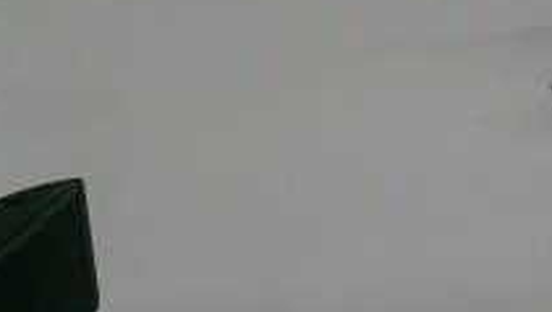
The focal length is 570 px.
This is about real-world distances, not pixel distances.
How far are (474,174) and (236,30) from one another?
0.473 ft

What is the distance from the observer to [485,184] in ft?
0.77

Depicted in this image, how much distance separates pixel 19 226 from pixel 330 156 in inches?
6.95

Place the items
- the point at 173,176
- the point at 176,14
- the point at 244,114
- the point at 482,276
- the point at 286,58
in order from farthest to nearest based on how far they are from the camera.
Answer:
the point at 176,14 → the point at 286,58 → the point at 244,114 → the point at 173,176 → the point at 482,276

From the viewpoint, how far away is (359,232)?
21.3 centimetres

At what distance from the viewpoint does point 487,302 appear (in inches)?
7.56

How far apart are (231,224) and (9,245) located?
5.70 inches

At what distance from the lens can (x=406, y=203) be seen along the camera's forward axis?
22.4cm

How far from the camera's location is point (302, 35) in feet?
1.00

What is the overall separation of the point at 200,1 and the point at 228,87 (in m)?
0.08

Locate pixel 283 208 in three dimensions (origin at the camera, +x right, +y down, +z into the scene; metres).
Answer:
(0.003, 0.020, 0.220)

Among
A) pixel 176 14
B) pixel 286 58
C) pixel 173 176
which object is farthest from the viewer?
pixel 176 14

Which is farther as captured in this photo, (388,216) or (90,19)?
(90,19)

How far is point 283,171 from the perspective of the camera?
233mm

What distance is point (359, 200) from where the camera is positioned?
22.4 centimetres

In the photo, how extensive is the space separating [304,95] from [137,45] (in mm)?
87

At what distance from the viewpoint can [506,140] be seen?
0.835 ft

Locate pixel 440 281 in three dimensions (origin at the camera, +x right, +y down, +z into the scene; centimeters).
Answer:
(6.0, 4.5, 19.8)

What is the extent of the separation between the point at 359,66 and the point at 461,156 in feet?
0.24

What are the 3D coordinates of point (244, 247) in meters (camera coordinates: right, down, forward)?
(-0.011, 0.033, 0.206)

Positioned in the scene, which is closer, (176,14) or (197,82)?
(197,82)

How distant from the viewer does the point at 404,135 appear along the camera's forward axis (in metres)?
0.25
